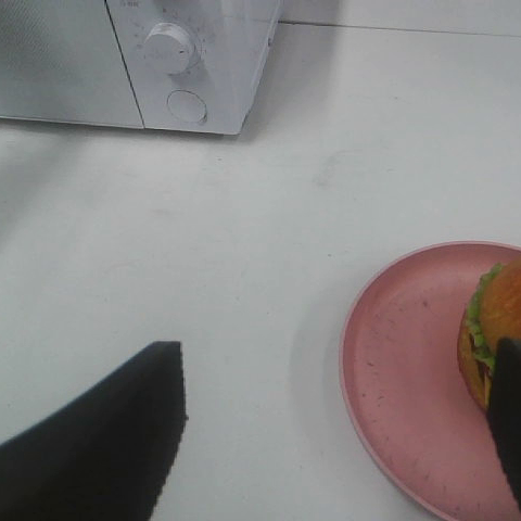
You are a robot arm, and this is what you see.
(1) does the pink round plate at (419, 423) fall within 50cm of gripper tips
Write 1 for yes and 0 for no.
Solution: 1
